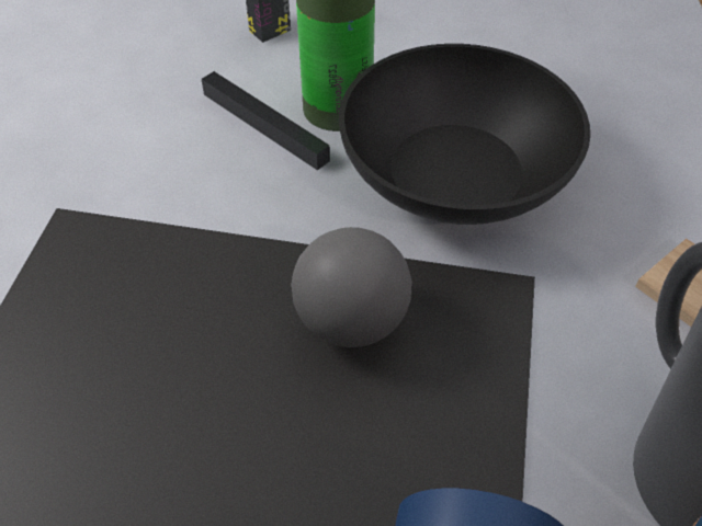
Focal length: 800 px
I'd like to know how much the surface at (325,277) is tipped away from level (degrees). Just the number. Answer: 37
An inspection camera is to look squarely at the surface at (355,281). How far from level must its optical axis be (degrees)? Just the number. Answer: 56
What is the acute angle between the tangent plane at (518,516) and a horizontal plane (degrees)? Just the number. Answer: 14
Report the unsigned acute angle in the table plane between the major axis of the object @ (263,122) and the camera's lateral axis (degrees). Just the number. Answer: 43
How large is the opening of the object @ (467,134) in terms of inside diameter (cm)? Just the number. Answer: 12.8
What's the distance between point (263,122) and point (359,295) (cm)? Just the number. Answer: 17.3
